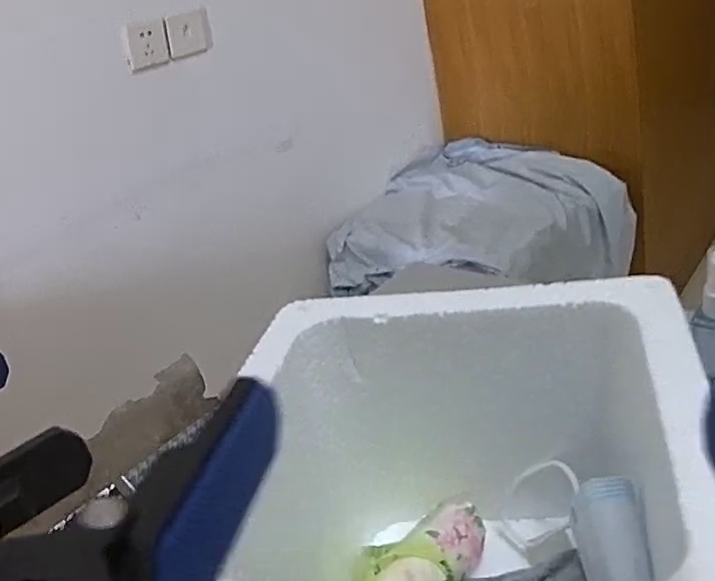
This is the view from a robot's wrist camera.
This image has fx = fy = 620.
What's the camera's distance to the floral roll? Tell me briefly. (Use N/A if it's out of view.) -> The distance from the camera to the floral roll is 0.28 metres.
